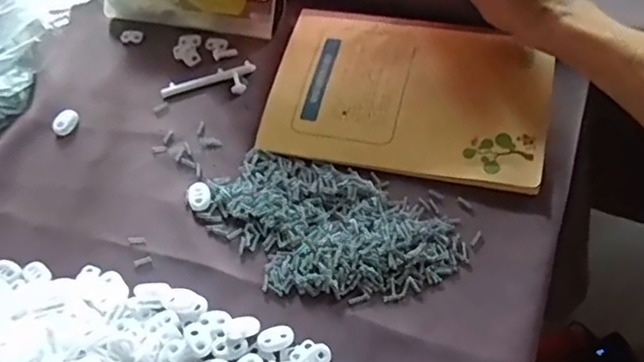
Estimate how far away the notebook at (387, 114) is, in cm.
45.2
